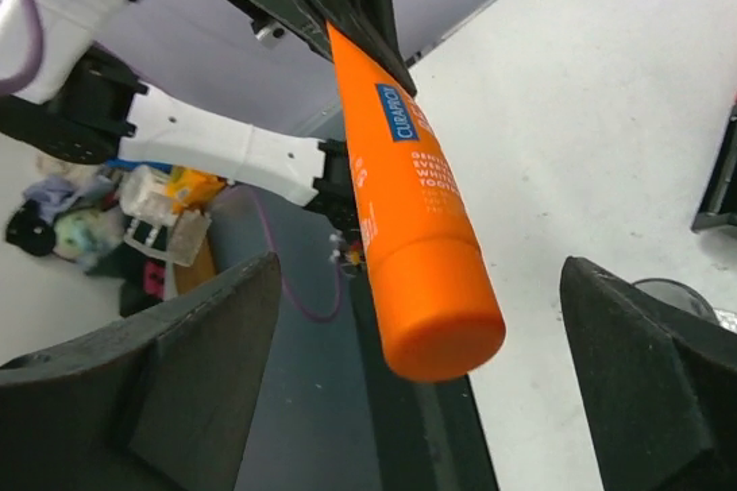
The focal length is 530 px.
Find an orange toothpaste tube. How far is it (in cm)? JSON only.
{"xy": [436, 306], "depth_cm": 11.3}
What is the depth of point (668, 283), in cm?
36.1
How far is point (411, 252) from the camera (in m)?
0.123
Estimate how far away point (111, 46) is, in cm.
74.8
